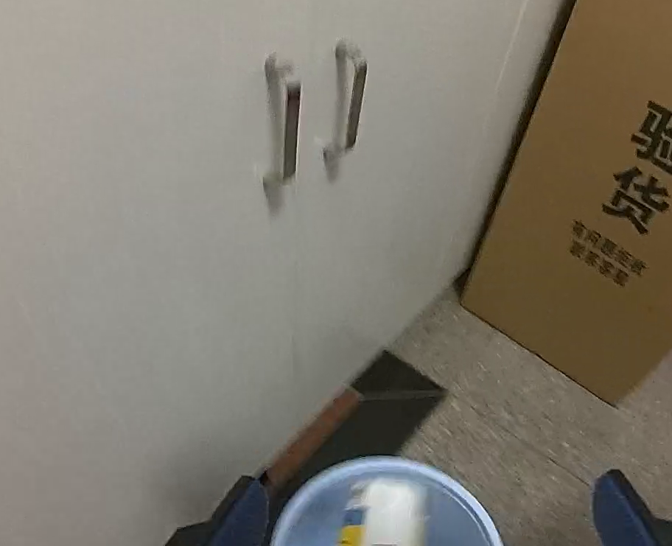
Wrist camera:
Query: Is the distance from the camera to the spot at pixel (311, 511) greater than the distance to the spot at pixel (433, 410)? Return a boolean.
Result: False
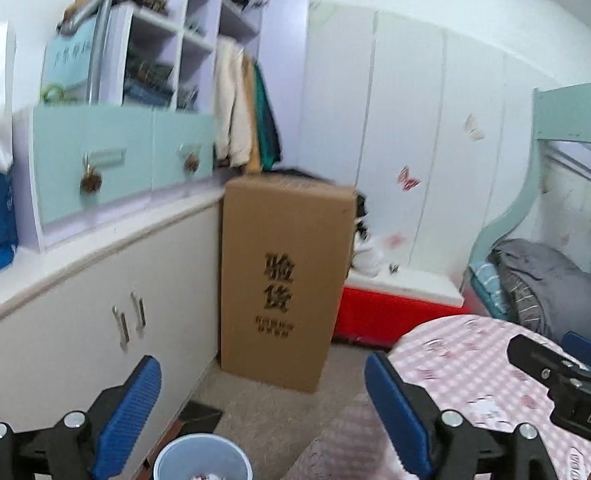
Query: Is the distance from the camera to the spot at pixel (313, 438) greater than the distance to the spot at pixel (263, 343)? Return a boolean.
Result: False
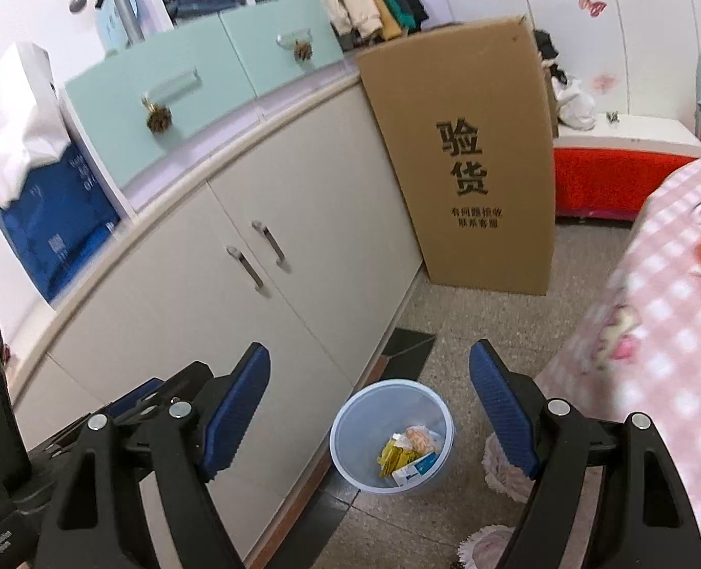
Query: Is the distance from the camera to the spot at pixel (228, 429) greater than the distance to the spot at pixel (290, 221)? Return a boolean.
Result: False
